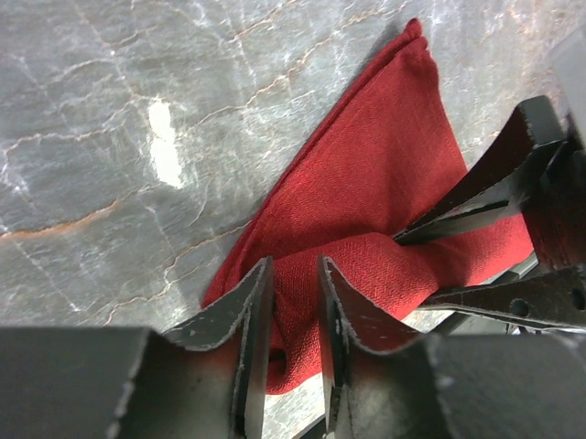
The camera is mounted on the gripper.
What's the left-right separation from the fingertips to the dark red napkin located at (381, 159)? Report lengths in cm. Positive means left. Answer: -4.9
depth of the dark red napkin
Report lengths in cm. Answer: 20.6
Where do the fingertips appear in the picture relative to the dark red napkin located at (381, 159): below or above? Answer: below
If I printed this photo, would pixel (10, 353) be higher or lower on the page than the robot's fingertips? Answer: lower
